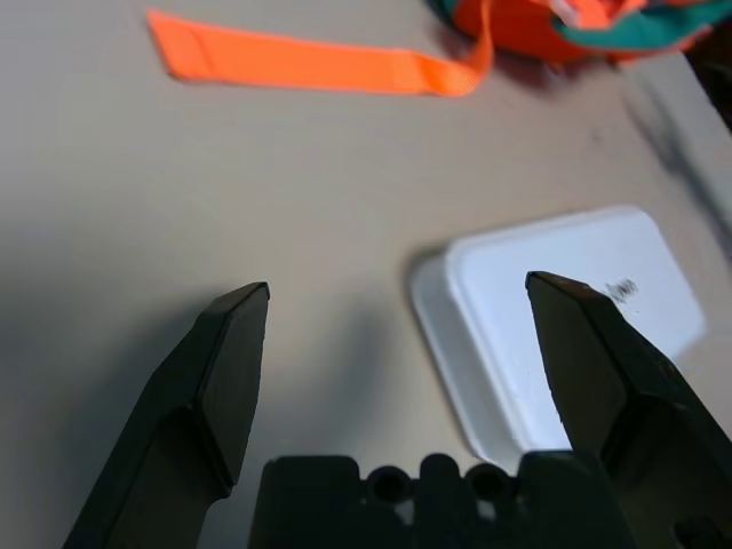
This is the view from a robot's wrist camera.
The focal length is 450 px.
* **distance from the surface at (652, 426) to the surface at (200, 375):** 7.6 centimetres.
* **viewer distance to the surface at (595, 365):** 8.6 centimetres.
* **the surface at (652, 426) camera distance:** 7.2 centimetres.
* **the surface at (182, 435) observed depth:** 7.8 centimetres.
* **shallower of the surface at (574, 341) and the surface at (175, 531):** The surface at (175, 531).
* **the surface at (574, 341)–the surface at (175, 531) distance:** 8.5 centimetres.
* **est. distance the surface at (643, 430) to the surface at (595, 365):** 1.5 centimetres.
